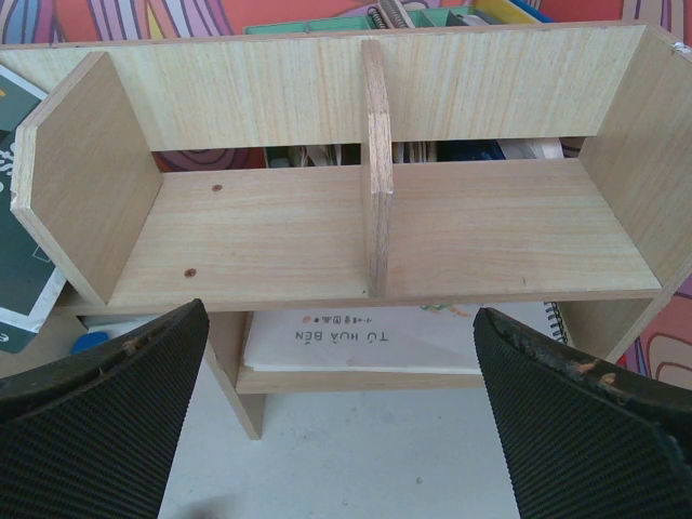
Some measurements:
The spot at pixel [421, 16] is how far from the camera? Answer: 22.7in
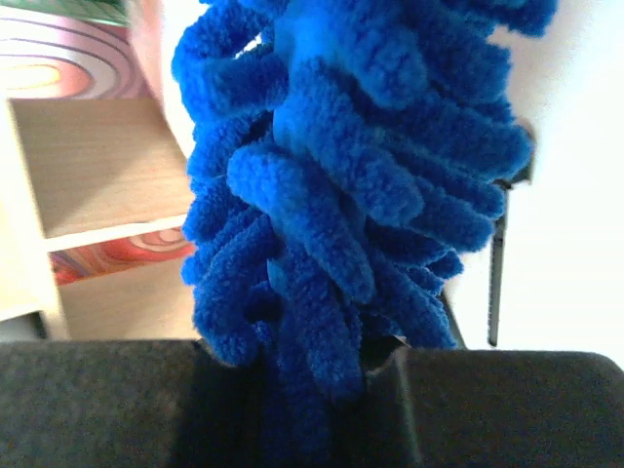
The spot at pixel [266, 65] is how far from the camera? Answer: 2.9in
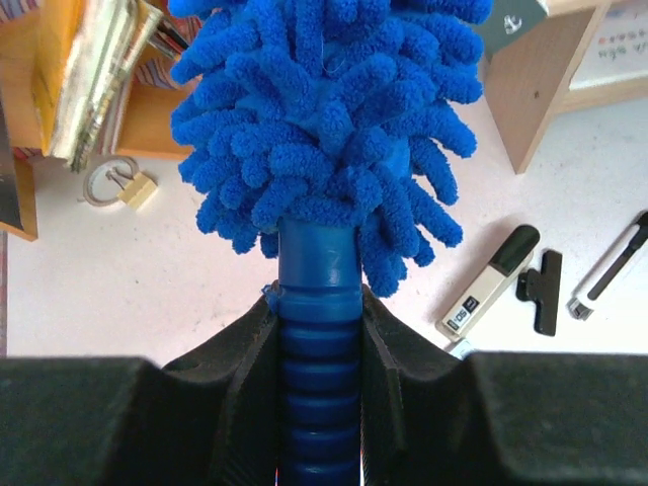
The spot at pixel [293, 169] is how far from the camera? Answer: 3.9in
